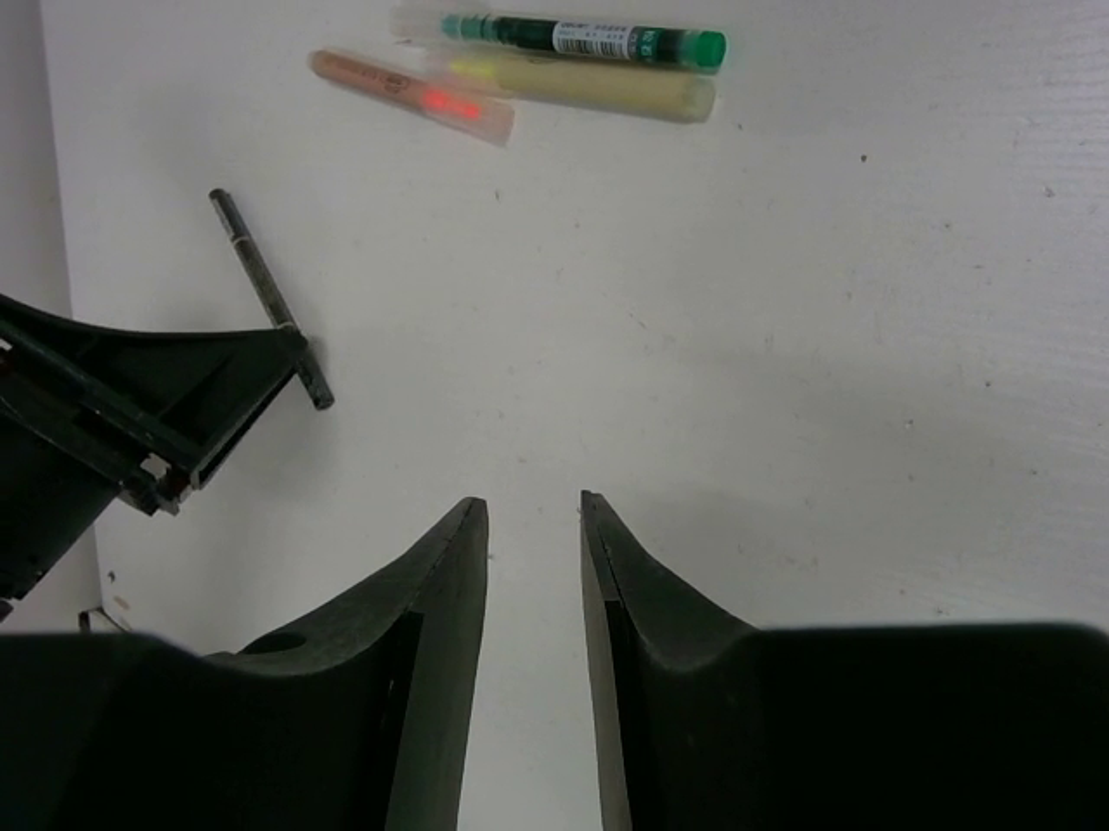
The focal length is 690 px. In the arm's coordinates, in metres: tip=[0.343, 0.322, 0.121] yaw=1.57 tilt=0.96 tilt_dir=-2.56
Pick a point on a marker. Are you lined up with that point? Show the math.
Marker: pixel (695, 51)
Going straight down, the gripper lands at: (719, 452)
Error right in the image ≈ -0.001 m
Error up in the image ≈ 0.119 m
Image right, in the arm's axes = (cos(yaw), sin(yaw)) = (cos(1.57), sin(1.57)) = (0.001, 1.000)
Image up, in the arm's axes = (-sin(yaw), cos(yaw)) = (-1.000, 0.001)
Move = error right × image right + error up × image up = -0.001 × (0.001, 1.000) + 0.119 × (-1.000, 0.001) = (-0.119, -0.001) m
New position = tip + move = (0.343, 0.322) + (-0.119, -0.001) = (0.224, 0.321) m
Length of the move = √((-0.119)² + (-0.001)²) = 0.119 m
Lined up (within 0.02 m)? 0.119 ≥ 0.02, so no
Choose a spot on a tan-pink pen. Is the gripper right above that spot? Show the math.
Tan-pink pen: pixel (482, 116)
Going straight down, the gripper lands at: (719, 452)
Error right in the image ≈ -0.089 m
Error up in the image ≈ 0.119 m
Image right, in the arm's axes = (cos(yaw), sin(yaw)) = (cos(1.57), sin(1.57)) = (0.001, 1.000)
Image up, in the arm's axes = (-sin(yaw), cos(yaw)) = (-1.000, 0.001)
Move = error right × image right + error up × image up = -0.089 × (0.001, 1.000) + 0.119 × (-1.000, 0.001) = (-0.119, -0.089) m
New position = tip + move = (0.343, 0.322) + (-0.119, -0.089) = (0.224, 0.233) m
Length of the move = √((-0.119)² + (-0.089)²) = 0.149 m
Lined up (within 0.02 m)? 0.149 ≥ 0.02, so no
